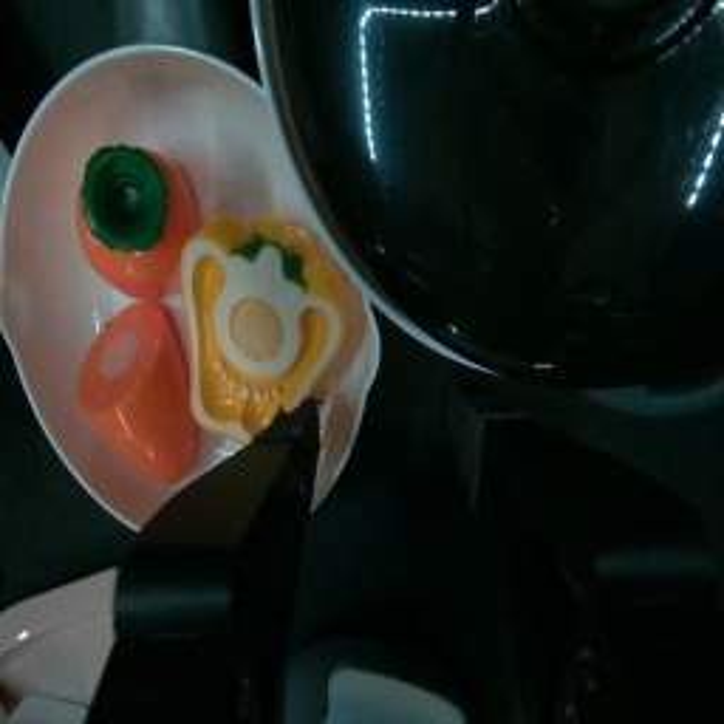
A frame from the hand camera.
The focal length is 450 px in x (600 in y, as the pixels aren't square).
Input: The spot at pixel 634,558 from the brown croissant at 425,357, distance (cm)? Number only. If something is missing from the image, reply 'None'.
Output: None
Input: The yellow pepper slice and the spot at pixel 142,564: which is further from the camera? If something is missing from the image, reply 'None'.
Output: yellow pepper slice
